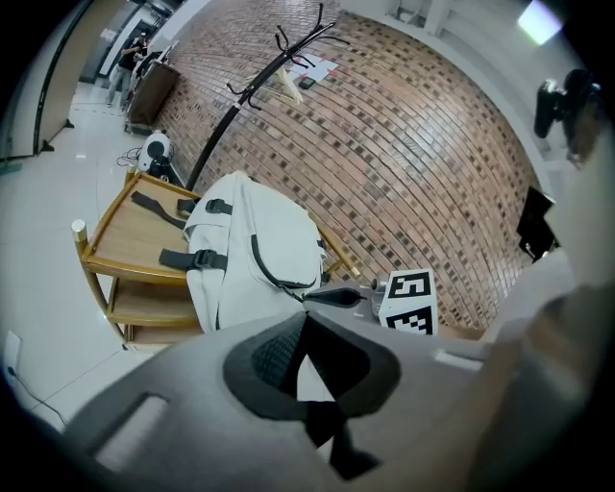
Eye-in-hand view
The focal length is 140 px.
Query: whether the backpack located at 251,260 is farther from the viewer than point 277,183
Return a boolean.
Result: false
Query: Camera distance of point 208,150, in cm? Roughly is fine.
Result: 61
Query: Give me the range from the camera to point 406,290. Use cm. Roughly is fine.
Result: 15
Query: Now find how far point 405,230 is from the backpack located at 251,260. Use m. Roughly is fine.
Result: 0.84
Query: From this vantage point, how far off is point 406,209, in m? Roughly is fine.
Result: 0.72
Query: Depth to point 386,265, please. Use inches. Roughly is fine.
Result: 32
